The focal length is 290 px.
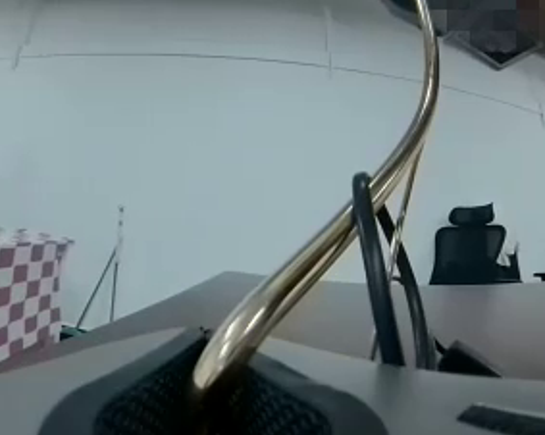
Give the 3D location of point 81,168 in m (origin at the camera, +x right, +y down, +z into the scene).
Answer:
(-1.266, -0.311, 1.650)

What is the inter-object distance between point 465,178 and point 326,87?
4.254 feet

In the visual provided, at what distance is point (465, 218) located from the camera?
78.37 inches

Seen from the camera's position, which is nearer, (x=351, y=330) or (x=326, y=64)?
(x=351, y=330)

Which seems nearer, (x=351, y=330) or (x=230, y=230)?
(x=351, y=330)

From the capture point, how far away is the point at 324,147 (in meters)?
1.959

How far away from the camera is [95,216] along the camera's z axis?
5.463 feet

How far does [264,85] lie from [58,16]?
184.2cm

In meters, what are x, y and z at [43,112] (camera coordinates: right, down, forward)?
(-1.637, -0.740, 1.591)

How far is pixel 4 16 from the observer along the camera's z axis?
4.894ft

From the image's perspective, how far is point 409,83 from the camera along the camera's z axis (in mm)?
2115

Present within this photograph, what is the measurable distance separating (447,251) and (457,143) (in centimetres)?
85.3

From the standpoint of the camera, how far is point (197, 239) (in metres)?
1.790

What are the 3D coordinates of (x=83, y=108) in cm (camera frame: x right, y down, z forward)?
(-130.5, -75.4, 165.6)

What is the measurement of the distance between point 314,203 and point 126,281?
4.365 feet

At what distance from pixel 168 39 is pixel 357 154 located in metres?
1.604

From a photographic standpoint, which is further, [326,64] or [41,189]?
[326,64]

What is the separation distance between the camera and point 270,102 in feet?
6.238

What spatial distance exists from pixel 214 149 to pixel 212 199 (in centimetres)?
33.2

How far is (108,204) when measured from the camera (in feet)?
5.526

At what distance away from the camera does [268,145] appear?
1.888 m
